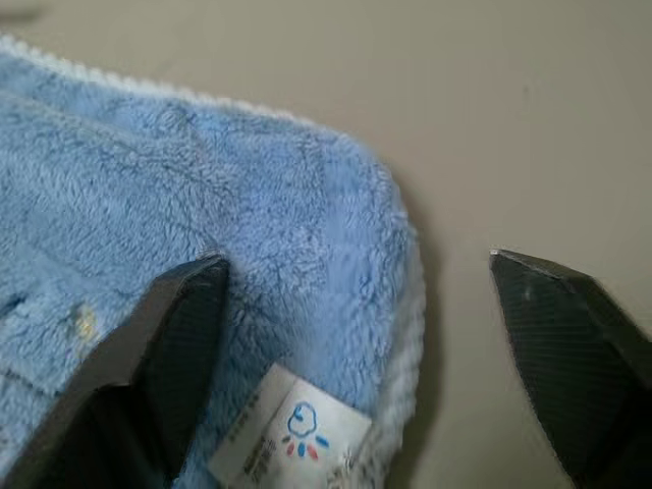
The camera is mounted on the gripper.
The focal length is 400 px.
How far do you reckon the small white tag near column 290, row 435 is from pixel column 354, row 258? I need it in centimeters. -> That's roughly 4.0 cm.
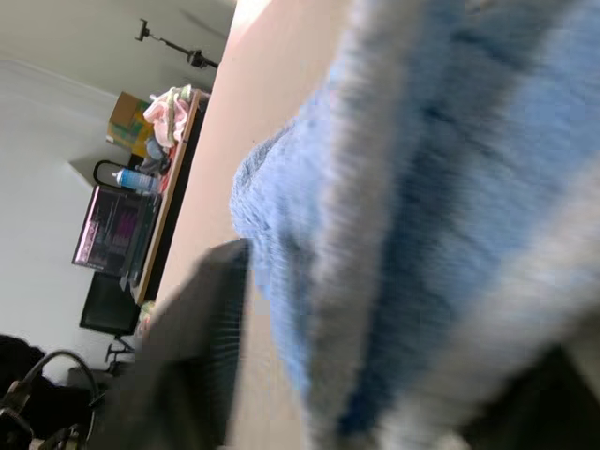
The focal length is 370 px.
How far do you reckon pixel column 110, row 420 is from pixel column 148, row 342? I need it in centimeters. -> That's roughly 1.3 cm.
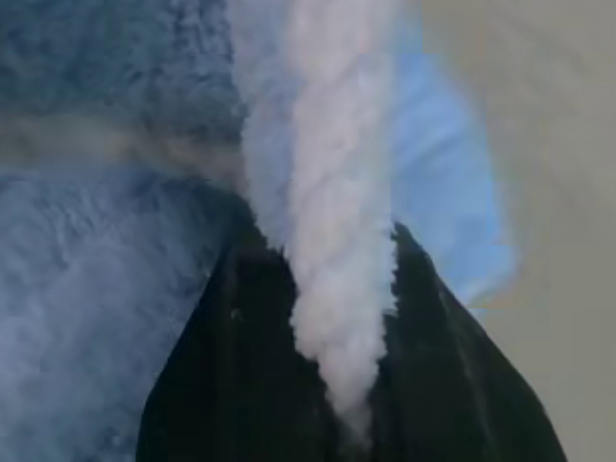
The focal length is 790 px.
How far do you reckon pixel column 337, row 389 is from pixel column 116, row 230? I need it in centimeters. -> That's roughly 3.2 cm.
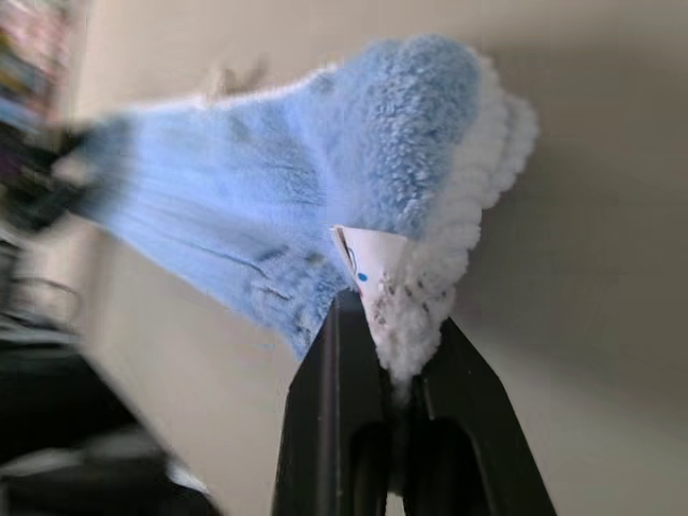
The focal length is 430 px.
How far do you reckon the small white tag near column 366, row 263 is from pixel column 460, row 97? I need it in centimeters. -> That's roughly 3.7 cm.
